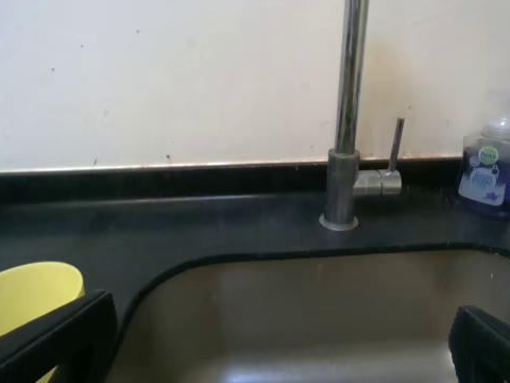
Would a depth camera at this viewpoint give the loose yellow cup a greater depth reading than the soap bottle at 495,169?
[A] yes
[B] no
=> [B] no
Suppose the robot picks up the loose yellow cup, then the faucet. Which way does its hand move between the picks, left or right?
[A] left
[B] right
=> [B] right
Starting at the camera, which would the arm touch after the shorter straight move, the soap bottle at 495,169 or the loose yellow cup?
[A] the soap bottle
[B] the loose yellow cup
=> [B] the loose yellow cup
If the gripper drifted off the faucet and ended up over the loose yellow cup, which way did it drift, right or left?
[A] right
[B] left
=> [B] left
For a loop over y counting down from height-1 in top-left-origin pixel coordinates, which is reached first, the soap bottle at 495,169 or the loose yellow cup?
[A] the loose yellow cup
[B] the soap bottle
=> [A] the loose yellow cup
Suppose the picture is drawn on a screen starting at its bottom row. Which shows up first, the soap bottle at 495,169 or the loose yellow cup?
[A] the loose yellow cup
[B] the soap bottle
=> [A] the loose yellow cup
